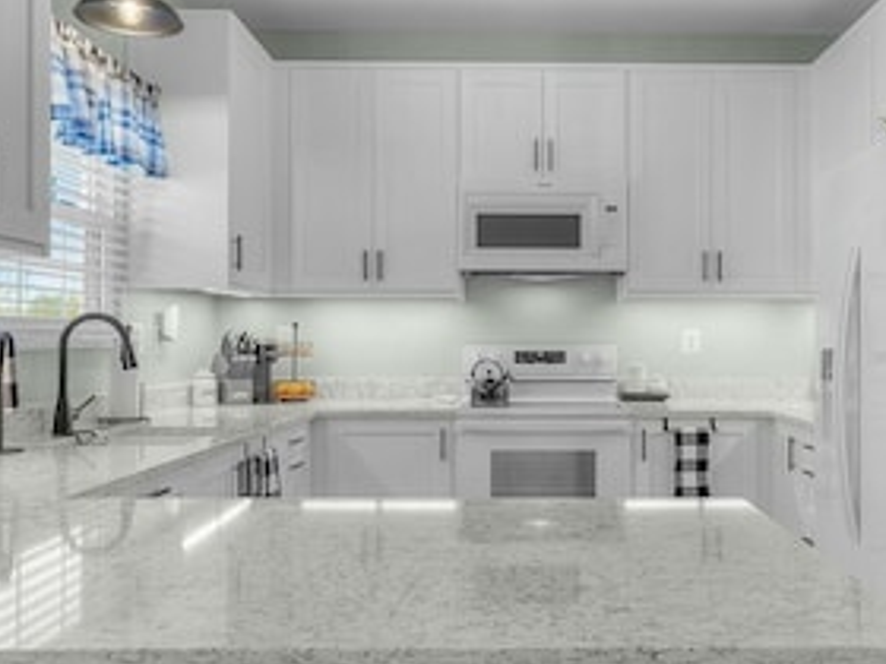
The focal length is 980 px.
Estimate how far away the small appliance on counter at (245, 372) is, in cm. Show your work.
Edges: (245, 331), (245, 403)
True span ≈ 31.6 cm
Span in pixels = 403 - 331 = 72 px
Distance from the camera = focal length × true span / span in pixels = 980 × 31.6 / 72 = 430.1 cm
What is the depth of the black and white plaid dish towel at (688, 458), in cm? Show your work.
Edges: (691, 427), (691, 498)
True span ≈ 29.3 cm
Span in pixels = 498 - 427 = 71 px
Distance from the camera = focal length × true span / span in pixels = 980 × 29.3 / 71 = 404.4 cm
